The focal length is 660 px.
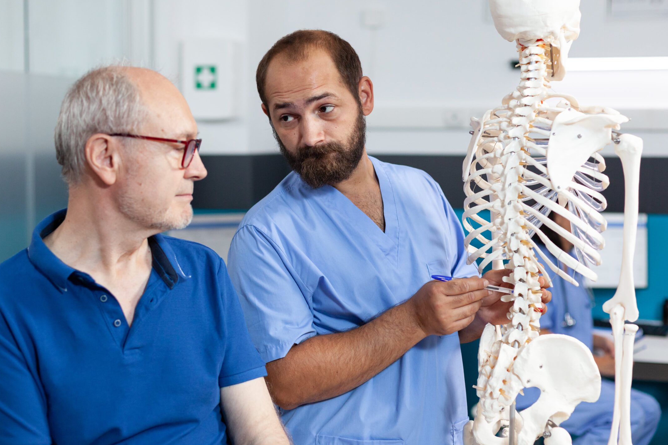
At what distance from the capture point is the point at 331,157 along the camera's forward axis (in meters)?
1.37

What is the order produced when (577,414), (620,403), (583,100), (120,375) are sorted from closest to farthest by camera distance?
(120,375), (620,403), (577,414), (583,100)

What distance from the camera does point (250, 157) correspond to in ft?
10.2

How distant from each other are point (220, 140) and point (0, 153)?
47.4 inches

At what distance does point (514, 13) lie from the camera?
117 cm

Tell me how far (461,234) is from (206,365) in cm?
75

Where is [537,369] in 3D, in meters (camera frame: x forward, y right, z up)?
(1.20, 0.38, -0.27)

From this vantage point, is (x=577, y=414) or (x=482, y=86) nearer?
(x=577, y=414)

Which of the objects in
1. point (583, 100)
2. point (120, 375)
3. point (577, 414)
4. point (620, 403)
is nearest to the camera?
point (120, 375)

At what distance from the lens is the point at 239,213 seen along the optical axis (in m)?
3.21

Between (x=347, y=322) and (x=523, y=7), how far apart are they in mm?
701

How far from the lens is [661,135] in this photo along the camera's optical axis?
2.92m

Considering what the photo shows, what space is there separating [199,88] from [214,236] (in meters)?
0.69

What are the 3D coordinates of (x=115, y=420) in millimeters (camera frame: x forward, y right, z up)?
(961, -315, -285)

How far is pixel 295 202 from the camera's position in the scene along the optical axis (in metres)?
1.42

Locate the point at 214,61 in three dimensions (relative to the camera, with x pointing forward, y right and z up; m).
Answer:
(3.00, -0.55, 0.74)

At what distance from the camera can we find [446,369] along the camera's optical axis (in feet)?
4.61

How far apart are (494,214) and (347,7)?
2.28 meters

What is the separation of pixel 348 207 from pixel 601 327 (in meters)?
1.98

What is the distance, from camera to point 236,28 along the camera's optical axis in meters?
3.02

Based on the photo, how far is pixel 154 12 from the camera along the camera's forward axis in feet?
9.90

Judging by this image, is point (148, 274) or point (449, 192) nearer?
point (148, 274)

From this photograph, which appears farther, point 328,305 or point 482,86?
point 482,86
